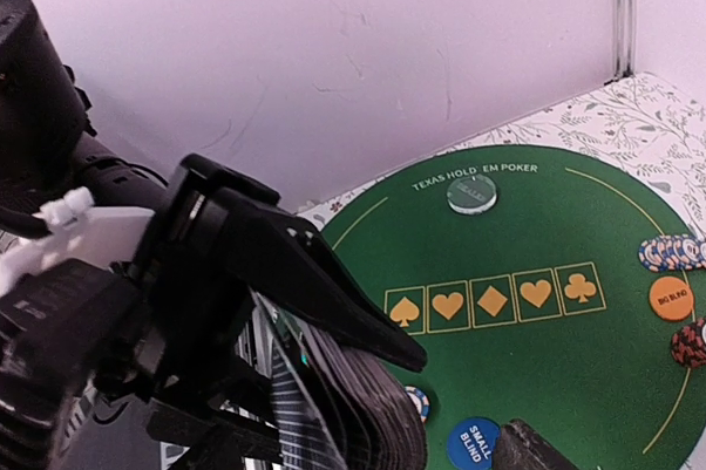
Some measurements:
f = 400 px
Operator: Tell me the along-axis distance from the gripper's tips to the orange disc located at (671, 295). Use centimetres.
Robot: 19 centimetres from the fingertips.
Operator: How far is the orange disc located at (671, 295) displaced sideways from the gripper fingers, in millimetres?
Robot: Roughly 299 millimetres right.
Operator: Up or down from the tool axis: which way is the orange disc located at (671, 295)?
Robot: In the gripper frame, pointing straight at the orange disc located at (671, 295) requires the gripper to move down.
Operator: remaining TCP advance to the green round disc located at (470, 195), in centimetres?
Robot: Looks like 39 centimetres.
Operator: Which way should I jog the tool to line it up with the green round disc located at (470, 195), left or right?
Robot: Looks like right.
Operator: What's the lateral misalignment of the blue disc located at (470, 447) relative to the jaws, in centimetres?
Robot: 9 centimetres right, approximately.
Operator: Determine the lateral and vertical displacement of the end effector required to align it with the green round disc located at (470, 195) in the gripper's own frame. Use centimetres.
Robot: Move the gripper 13 centimetres right and 6 centimetres down.
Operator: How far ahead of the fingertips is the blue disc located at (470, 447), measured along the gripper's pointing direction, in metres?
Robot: Still 0.13 metres.
